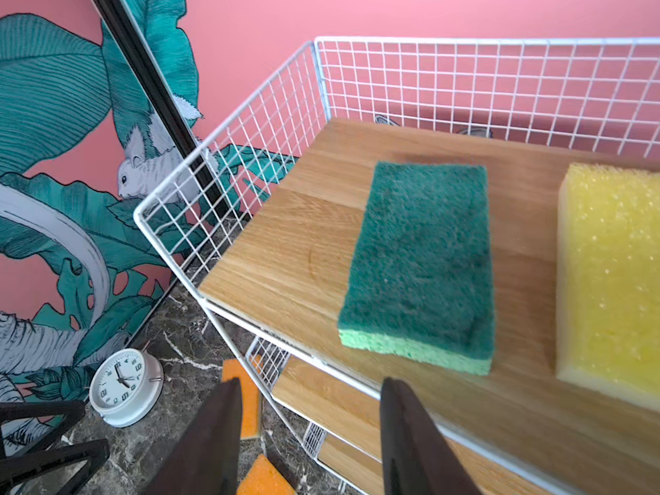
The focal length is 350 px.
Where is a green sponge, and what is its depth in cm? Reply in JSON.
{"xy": [419, 266], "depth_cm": 17.9}
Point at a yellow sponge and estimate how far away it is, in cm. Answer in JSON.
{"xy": [653, 277], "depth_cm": 14.8}
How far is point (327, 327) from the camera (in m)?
0.190
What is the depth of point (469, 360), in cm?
15.2
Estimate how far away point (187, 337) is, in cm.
69.1
